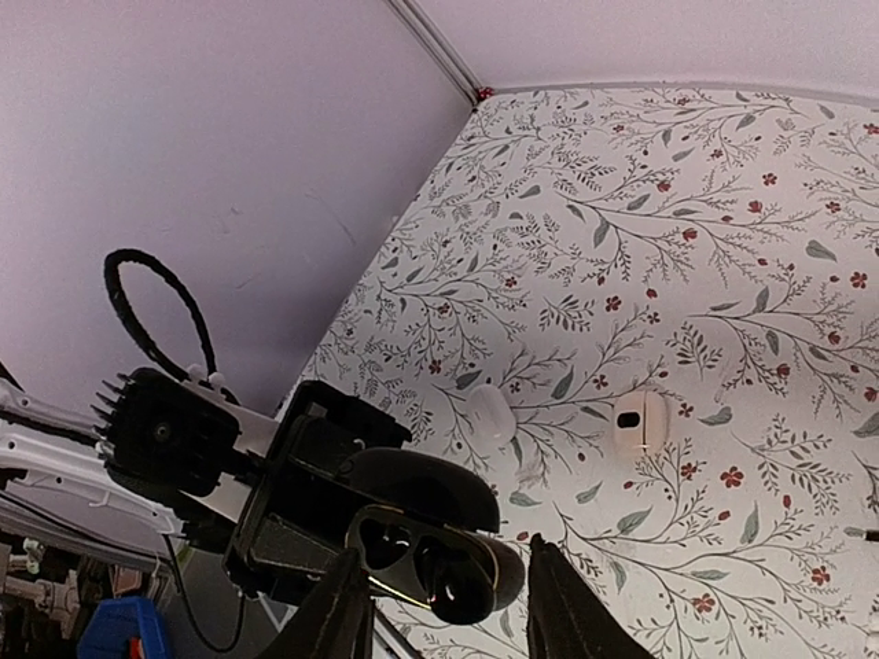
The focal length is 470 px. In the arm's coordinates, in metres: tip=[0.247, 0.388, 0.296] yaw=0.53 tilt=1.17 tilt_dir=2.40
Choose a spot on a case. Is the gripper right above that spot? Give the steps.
Case: at (412, 547)
Going straight down, the gripper lands at: (464, 568)
Offset right in the picture ≈ -0.022 m
Offset up in the picture ≈ 0.008 m
Picture right, in the arm's axes = (cos(yaw), sin(yaw)) = (cos(0.53), sin(0.53)) = (0.863, 0.506)
Picture up, in the arm's axes = (-sin(yaw), cos(yaw)) = (-0.506, 0.863)
Move = offset right · picture right + offset up · picture up = -0.022 · (0.863, 0.506) + 0.008 · (-0.506, 0.863) = (-0.023, -0.004) m
New position = tip + move = (0.247, 0.388) + (-0.023, -0.004) = (0.224, 0.384) m
Length of the move = √((-0.023)² + (-0.004)²) = 0.023 m
Lined up (within 0.02 m)? 0.023 ≥ 0.02, so no
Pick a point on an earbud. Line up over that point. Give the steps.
Earbud: at (464, 584)
Going straight down, the gripper lands at: (464, 568)
Offset right in the picture ≈ -0.001 m
Offset up in the picture ≈ -0.004 m
Picture right, in the arm's axes = (cos(yaw), sin(yaw)) = (cos(0.53), sin(0.53)) = (0.863, 0.506)
Picture up, in the arm's axes = (-sin(yaw), cos(yaw)) = (-0.506, 0.863)
Move = offset right · picture right + offset up · picture up = -0.001 · (0.863, 0.506) + (-0.004) · (-0.506, 0.863) = (0.001, -0.004) m
New position = tip + move = (0.247, 0.388) + (0.001, -0.004) = (0.248, 0.384) m
Length of the move = √(0.001² + (-0.004)²) = 0.004 m
Lined up to begin with (within 0.02 m)? 0.004 < 0.02, so yes
